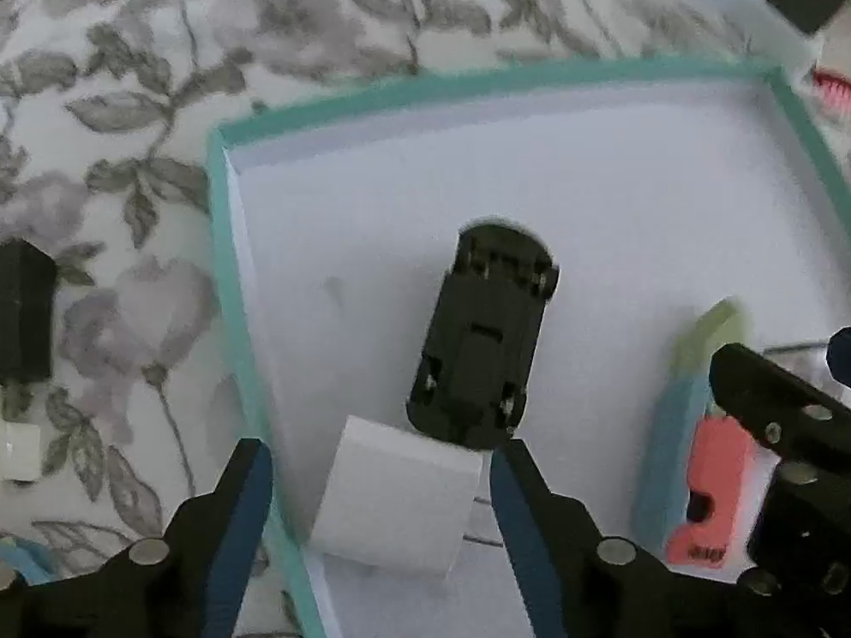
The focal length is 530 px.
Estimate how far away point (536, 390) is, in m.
0.18
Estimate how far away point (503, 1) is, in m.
0.23
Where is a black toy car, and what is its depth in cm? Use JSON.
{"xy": [467, 396], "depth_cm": 14.9}
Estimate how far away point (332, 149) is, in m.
0.20
